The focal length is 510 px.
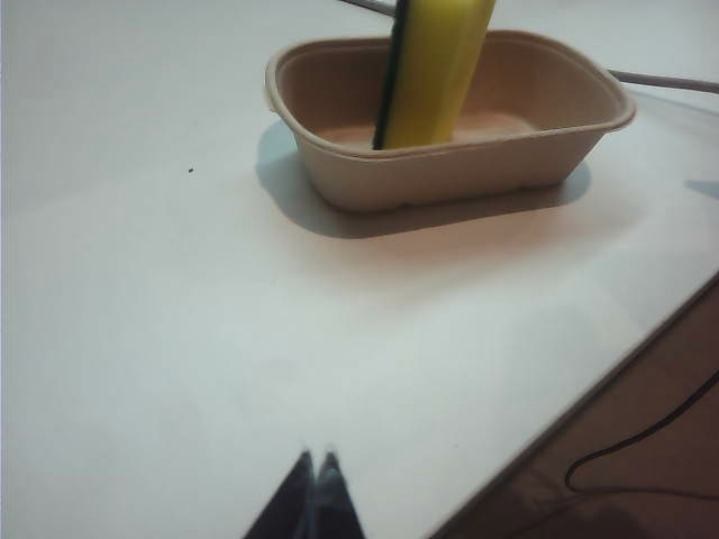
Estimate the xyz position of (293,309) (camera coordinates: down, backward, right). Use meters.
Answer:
(0.017, -0.221, -0.033)

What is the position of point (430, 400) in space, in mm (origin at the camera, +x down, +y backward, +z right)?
(50, -198, 24)

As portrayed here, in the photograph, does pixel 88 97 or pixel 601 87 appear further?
pixel 88 97

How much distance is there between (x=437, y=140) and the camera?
0.254 metres

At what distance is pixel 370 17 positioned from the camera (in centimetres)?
43.0

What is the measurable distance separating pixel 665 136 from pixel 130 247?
34.0 centimetres

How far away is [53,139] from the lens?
28.1cm

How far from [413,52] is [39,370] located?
0.196 metres

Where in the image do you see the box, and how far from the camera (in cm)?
(451, 168), 24.6 cm

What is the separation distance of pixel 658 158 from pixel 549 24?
0.651 ft

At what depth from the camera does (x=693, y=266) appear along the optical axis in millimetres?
264

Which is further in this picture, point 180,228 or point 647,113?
point 647,113

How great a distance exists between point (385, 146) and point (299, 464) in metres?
0.159

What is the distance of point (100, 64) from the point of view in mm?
338

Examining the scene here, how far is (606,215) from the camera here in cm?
28.5

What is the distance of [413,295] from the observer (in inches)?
9.14

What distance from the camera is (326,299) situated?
226 millimetres

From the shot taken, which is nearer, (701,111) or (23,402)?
(23,402)
